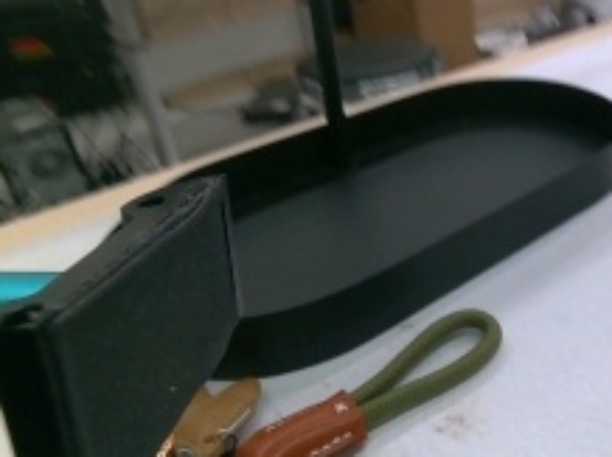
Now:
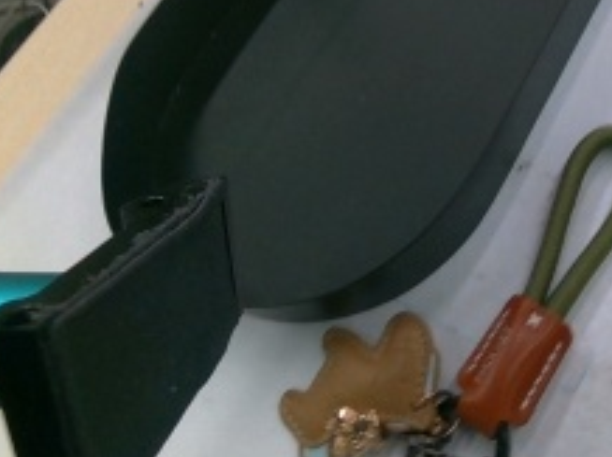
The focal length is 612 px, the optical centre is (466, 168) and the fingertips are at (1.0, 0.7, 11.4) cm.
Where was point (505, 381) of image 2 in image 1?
[285, 440]
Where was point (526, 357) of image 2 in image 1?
[316, 434]
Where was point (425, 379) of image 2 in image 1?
[229, 425]
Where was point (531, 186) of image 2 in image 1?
[404, 338]
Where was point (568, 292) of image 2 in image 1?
[380, 403]
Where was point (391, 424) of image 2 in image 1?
[180, 449]
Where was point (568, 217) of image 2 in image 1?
[414, 358]
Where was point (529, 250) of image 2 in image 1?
[373, 374]
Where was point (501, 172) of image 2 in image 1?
[386, 320]
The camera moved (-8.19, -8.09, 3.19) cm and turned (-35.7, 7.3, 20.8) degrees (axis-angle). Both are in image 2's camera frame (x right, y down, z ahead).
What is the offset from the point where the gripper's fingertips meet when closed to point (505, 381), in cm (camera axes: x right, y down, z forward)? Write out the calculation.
Same point in image 1: (285, 440)
Lens distortion: small
With the camera's turn undone = (285, 440) rotated by (35.7, -7.3, -20.8) degrees = (254, 109)
Disparity in y = 109 - 381 = -272 px
Pixels from centre = 109 - 168 = -59 px
Depth = (focal length * move down - pixels from centre * move ahead) / disparity = (612 * (-8.09) - (-59) * 3.19) / (-272) = (-4951.08 - (-188.21)) / (-272) = -4762.87 / (-272) = 17.5 cm
Right of the camera = (x - centre x) * depth / focal length = (505 - 466) * 17.5 / 612 = 1.1 cm
Down from the camera = (y - centre y) * depth / focal length = (381 - 168) * 17.5 / 612 = 6.1 cm
From the fingertips = (right, down, depth) - fingertips = (1.1, 6.1, 17.5) - (1.0, 0.7, 11.4) = (0.1, 5.4, 6.1) cm
If I closed now, would that point be between the fingertips? no
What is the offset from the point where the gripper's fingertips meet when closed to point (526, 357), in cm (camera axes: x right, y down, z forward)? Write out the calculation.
Same point in image 1: (316, 434)
Lens distortion: small
With the camera's turn undone = (316, 434) rotated by (35.7, -7.3, -20.8) degrees = (279, 93)
Disparity in y = 93 - 357 = -264 px
Pixels from centre = 93 - 168 = -75 px
Depth = (focal length * move down - pixels from centre * move ahead) / disparity = (612 * (-8.09) - (-75) * 3.19) / (-264) = (-4951.08 - (-239.25)) / (-264) = -4711.83 / (-264) = 17.8 cm
Right of the camera = (x - centre x) * depth / focal length = (526 - 466) * 17.8 / 612 = 1.7 cm
Down from the camera = (y - centre y) * depth / focal length = (357 - 168) * 17.8 / 612 = 5.5 cm
From the fingertips = (right, down, depth) - fingertips = (1.7, 5.5, 17.8) - (1.0, 0.7, 11.4) = (0.7, 4.8, 6.4) cm
If I closed now, would that point be between the fingertips? no
